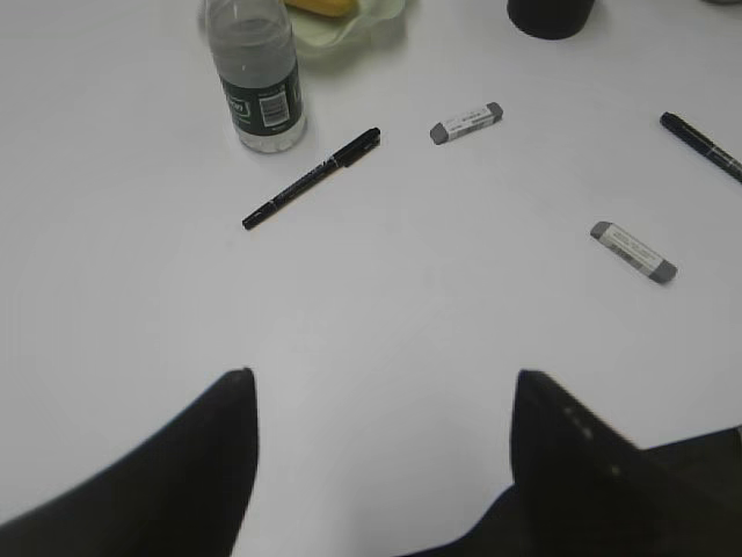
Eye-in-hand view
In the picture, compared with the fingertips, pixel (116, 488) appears lower.
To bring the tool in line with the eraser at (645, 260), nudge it right.
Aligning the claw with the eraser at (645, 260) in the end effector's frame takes 20.0 centimeters to the right and 8.4 centimeters down.
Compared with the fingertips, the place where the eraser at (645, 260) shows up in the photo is higher.
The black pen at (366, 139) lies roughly 38.0 centimeters from the fingertips.
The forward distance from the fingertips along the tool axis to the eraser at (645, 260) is 30.1 centimeters.
